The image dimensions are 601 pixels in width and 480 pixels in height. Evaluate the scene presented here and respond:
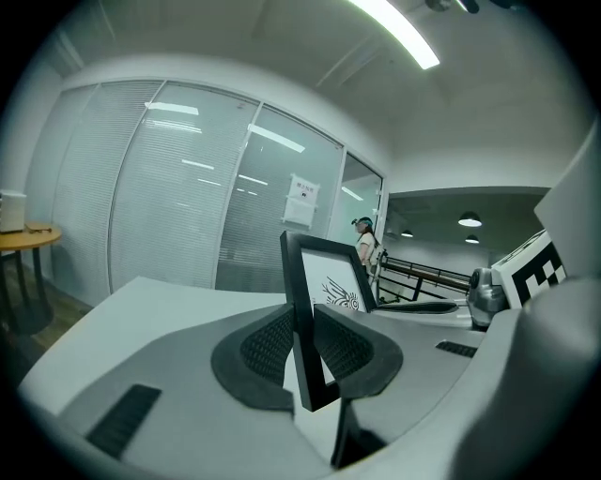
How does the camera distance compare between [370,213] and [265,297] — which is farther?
[370,213]

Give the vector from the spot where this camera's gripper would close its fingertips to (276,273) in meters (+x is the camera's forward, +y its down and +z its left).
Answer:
(1.347, 0.332, 0.280)

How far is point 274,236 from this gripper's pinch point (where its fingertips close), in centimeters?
132.4

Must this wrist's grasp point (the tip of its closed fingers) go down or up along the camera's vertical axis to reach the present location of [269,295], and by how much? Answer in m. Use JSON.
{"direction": "down", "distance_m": 0.305}

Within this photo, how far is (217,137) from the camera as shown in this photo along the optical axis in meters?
1.025

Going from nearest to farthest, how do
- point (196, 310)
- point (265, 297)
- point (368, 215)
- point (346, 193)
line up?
point (196, 310)
point (265, 297)
point (346, 193)
point (368, 215)

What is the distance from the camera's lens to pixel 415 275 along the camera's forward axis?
5.501ft

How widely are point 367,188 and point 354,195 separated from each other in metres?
0.345

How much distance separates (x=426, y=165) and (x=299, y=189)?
83.98 inches

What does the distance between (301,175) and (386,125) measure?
2.368 m

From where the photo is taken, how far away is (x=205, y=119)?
3.065ft

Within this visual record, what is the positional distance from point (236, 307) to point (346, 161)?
206.7 cm

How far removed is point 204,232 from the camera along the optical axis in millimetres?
1093

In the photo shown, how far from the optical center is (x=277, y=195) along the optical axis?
4.479ft

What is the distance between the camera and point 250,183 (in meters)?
1.230

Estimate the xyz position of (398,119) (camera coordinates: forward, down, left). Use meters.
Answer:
(2.147, -2.510, -2.050)

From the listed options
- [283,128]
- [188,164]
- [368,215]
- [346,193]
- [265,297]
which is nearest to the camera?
[265,297]

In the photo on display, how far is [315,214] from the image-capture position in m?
1.595

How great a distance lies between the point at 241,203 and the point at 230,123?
0.813 metres

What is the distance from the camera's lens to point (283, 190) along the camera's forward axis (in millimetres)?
1387

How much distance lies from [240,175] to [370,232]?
173.7 centimetres

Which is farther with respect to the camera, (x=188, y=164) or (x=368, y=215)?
(x=368, y=215)

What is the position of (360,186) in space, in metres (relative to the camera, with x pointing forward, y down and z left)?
(1.978, -0.766, -0.867)

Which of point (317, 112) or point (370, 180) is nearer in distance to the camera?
point (317, 112)

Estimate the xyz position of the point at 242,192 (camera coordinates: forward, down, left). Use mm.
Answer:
(1211, -406, 544)

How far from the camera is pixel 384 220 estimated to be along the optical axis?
2233 millimetres

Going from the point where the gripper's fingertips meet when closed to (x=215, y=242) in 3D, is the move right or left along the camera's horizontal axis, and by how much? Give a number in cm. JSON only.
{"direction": "left", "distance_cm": 77.7}
